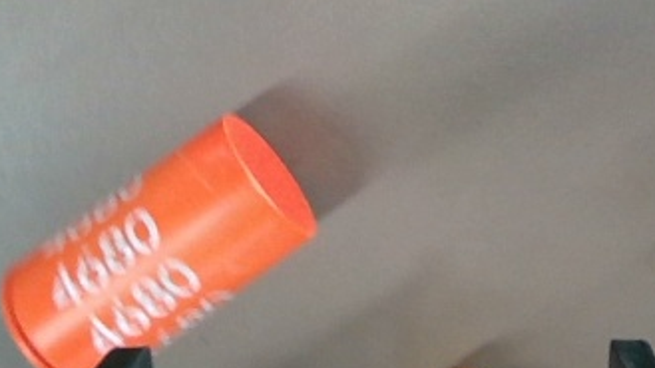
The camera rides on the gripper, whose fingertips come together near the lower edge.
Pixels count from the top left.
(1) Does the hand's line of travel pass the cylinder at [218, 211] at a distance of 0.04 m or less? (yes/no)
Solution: no
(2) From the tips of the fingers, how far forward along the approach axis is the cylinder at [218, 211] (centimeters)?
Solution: About 6 cm, forward only.
